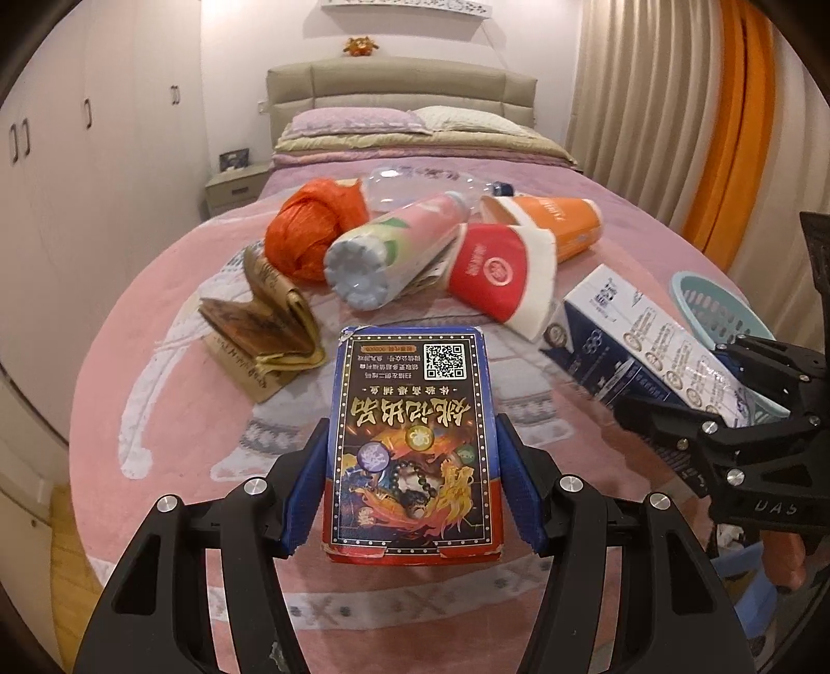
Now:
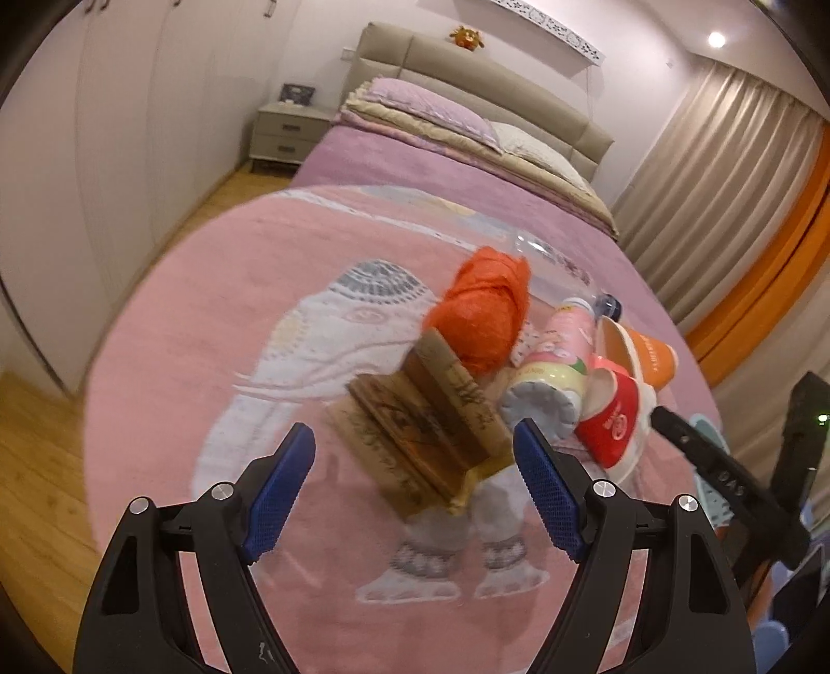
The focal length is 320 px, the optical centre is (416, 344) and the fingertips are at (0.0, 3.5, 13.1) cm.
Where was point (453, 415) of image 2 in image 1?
[282, 309]
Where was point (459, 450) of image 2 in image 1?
[298, 335]
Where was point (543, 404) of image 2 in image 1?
[355, 265]
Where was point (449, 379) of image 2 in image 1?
[268, 281]
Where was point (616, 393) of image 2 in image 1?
[466, 236]
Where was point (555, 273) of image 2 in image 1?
[418, 184]
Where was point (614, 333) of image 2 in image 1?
[494, 204]
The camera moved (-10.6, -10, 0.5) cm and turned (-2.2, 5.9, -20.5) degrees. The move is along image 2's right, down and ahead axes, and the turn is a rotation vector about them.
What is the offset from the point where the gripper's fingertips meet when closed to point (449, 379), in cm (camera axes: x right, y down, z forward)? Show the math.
Match in image 1: (268, 281)
Lens distortion: too large to triangulate
Estimated depth ≈ 15.5 cm
Right of the camera = (x − centre x) × depth ÷ focal length = (449 − 416) × 15.5 ÷ 320 = 1.6 cm
Down from the camera = (y − centre y) × depth ÷ focal length = (379 − 344) × 15.5 ÷ 320 = 1.7 cm
From the fingertips = (right, down, depth) − fingertips = (1.6, 1.7, 15.5) − (0.0, 3.5, 13.1) = (1.6, -1.8, 2.4) cm
Would closing now pinch that exact spot? no
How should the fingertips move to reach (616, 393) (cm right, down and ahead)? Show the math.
Match in image 1: (466, 236)
Lens distortion: too large to triangulate
Estimated depth ≈ 19.5 cm
Right of the camera ≈ 14.3 cm
Down from the camera ≈ 3.5 cm
From the fingertips = (right, down, depth) − fingertips = (14.3, 3.5, 19.5) − (0.0, 3.5, 13.1) = (14.3, 0.0, 6.4) cm
Would closing now pinch that exact spot? no
